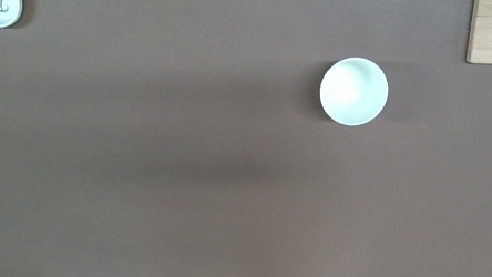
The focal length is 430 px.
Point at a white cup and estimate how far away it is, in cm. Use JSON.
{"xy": [355, 86], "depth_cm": 55.4}
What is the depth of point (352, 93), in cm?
55.7
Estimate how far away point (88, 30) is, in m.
0.547
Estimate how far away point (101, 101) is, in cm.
57.7
